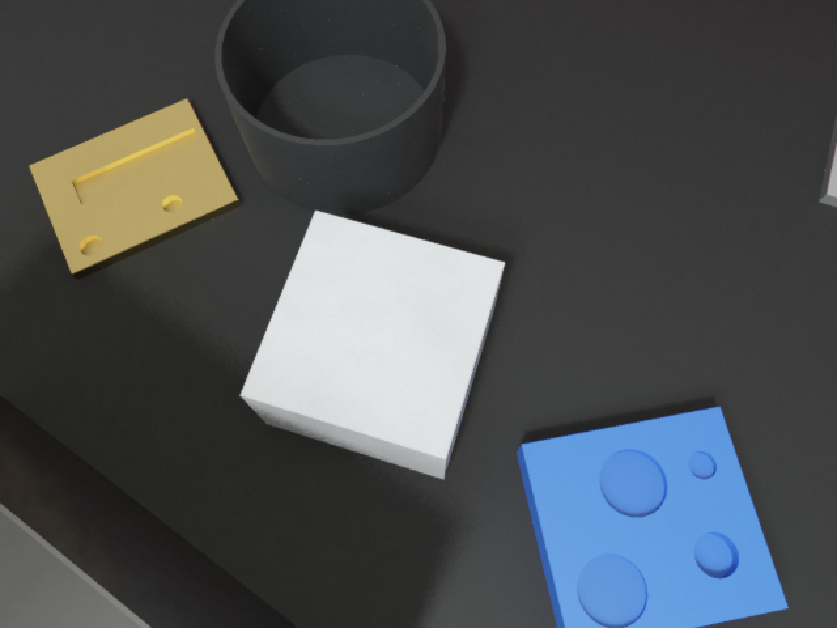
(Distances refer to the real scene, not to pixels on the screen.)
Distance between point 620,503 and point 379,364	17.4 centimeters
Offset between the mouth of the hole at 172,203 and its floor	0.7 centimeters
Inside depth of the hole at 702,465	0.5 centimeters
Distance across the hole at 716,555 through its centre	2.7 centimeters
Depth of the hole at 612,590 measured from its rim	0.4 centimeters
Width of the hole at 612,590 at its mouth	4.1 centimeters
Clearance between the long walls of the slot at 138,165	2.3 centimeters
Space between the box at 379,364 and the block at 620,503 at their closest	4.1 centimeters
